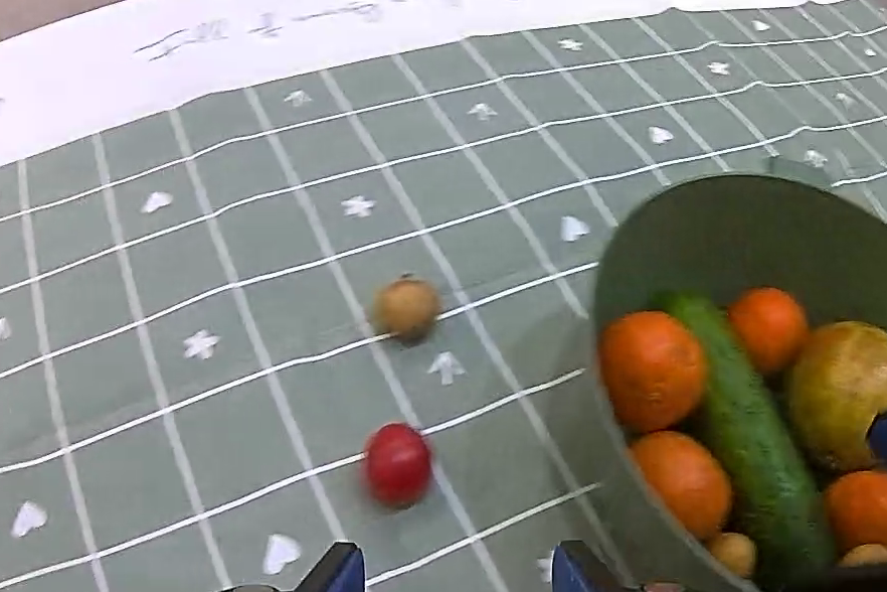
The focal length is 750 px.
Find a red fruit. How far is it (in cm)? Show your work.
Pixel: (394, 455)
Edges: (397, 423), (397, 506)
Apparent size = 506 - 423 = 83 px
Real size ≈ 3.1 cm
Distance from the camera = focal length · real size / apparent size = 750 · 3.1 / 83 = 28.0 cm
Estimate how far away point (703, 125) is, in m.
0.427
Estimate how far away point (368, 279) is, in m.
0.337
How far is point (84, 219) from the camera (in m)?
0.340
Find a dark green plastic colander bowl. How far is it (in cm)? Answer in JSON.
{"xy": [718, 237], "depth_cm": 30.5}
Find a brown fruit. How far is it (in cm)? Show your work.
Pixel: (405, 310)
Edges: (376, 293), (435, 322)
Apparent size = √((435 - 376)² + (322 - 293)²) = 66 px
Real size ≈ 2.7 cm
Distance from the camera = focal length · real size / apparent size = 750 · 2.7 / 66 = 30.7 cm
